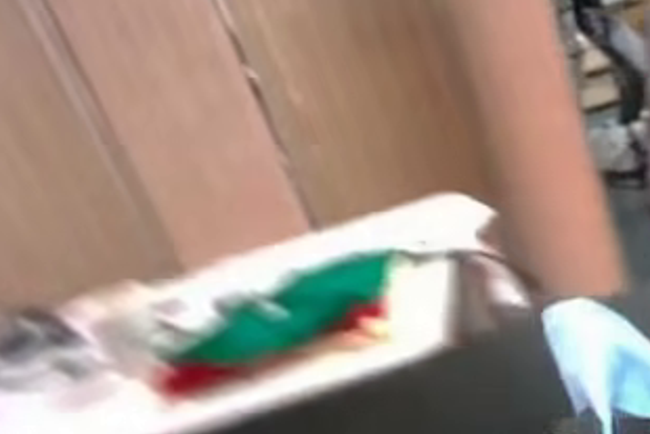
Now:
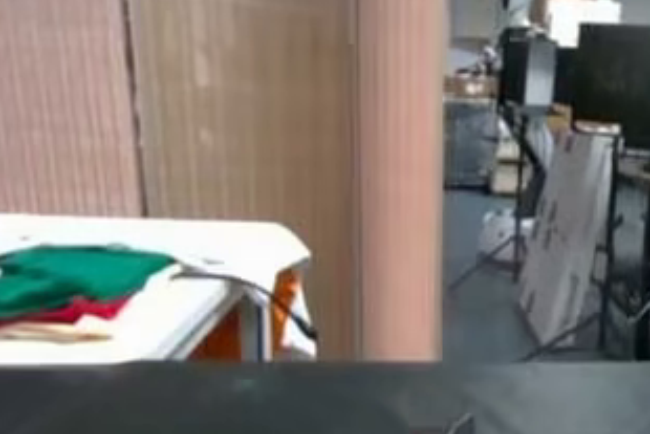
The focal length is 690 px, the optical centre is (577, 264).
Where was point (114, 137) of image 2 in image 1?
[266, 166]
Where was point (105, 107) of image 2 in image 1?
[250, 141]
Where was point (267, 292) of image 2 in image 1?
[488, 255]
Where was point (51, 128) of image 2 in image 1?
[211, 178]
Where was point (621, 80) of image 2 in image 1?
out of view
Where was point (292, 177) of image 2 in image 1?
[427, 150]
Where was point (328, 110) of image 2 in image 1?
[437, 73]
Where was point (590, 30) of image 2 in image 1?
out of view
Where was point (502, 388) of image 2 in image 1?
out of view
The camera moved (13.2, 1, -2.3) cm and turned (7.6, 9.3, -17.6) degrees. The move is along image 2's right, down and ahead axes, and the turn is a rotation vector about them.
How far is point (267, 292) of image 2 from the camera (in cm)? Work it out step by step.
Match in image 1: (488, 255)
Lens distortion: small
Without the rotation = (488, 255) rotated by (-7.6, -9.3, 17.6) degrees = (365, 302)
Parallax in x = 365 - 267 = 98 px
Pixels from centre = 365 - 577 = -212 px
Depth = (focal length * move right - pixels from centre * move ahead) / parallax = (690 * 13.2 - (-212) * (-2.3)) / 98 = (9108 - 487.6) / 98 = 8620.4 / 98 = 88.0 cm
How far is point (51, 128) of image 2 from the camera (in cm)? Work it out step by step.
Match in image 1: (211, 178)
Lens distortion: too large to triangulate
Depth ≈ 157.3 cm
